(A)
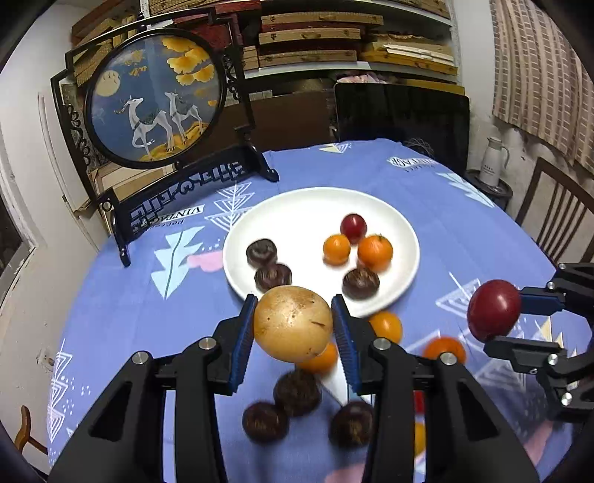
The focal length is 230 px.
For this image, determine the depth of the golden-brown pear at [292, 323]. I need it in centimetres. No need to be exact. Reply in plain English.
It's about 10 cm away.
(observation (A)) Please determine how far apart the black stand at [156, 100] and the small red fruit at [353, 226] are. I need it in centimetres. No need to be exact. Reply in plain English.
Best guess: 43 cm.
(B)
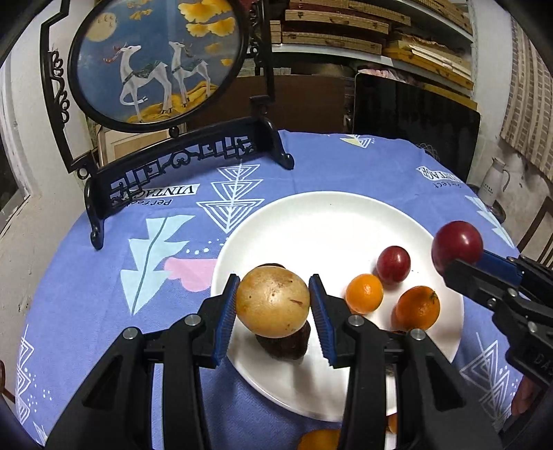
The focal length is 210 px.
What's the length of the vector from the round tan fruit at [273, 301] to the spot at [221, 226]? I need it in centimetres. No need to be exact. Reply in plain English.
Roughly 20 cm in a straight line.
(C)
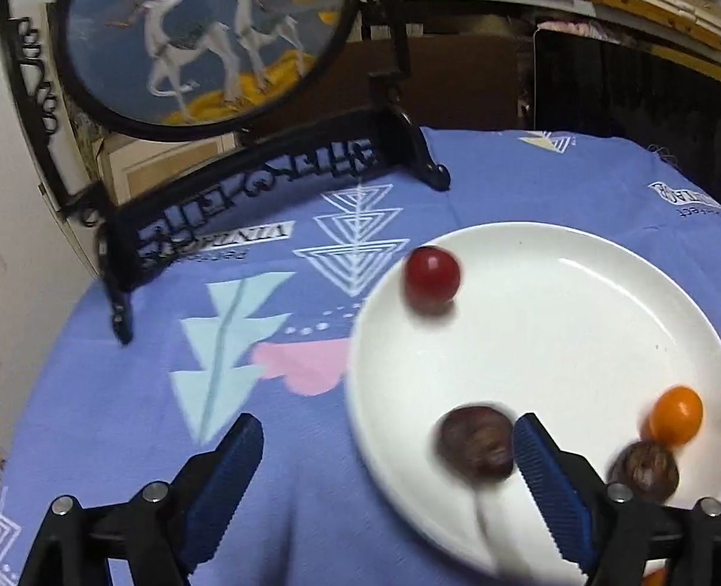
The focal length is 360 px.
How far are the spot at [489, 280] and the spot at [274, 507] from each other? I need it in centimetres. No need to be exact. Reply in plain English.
About 21 cm.
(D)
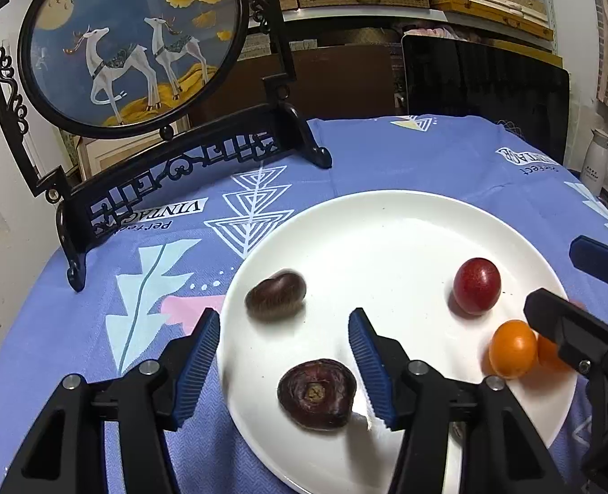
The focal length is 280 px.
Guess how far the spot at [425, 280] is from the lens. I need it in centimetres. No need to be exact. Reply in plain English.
Close to 21 cm.
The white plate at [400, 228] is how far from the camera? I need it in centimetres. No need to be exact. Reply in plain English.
It's about 24 cm away.
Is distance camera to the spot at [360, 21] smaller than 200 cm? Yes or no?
Yes.
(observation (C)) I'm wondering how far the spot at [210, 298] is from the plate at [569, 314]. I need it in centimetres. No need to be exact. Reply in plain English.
Approximately 30 cm.
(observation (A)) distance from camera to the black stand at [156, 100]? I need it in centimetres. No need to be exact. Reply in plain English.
Depth: 32 cm.
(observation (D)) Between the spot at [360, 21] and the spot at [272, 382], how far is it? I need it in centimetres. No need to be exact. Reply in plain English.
~121 cm
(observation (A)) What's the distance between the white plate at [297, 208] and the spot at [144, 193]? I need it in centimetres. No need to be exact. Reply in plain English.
Roughly 32 cm.
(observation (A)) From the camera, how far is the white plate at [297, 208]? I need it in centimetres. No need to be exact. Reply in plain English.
I'd estimate 38 cm.
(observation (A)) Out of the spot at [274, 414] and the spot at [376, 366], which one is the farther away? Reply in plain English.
The spot at [274, 414].
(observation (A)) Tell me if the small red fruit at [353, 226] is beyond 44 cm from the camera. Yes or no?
No.
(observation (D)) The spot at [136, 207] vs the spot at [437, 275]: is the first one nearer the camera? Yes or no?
No.
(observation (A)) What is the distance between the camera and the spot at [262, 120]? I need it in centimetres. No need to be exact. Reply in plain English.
The depth is 107 cm.
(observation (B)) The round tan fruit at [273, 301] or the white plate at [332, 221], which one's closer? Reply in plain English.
It looks like the round tan fruit is nearer.
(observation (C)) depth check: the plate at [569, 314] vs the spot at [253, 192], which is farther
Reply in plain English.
It's the spot at [253, 192].
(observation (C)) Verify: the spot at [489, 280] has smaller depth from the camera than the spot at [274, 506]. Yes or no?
No.
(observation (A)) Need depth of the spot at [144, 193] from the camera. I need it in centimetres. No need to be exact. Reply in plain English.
It's roughly 39 cm from the lens.
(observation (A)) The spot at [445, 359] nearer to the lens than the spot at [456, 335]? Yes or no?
Yes.
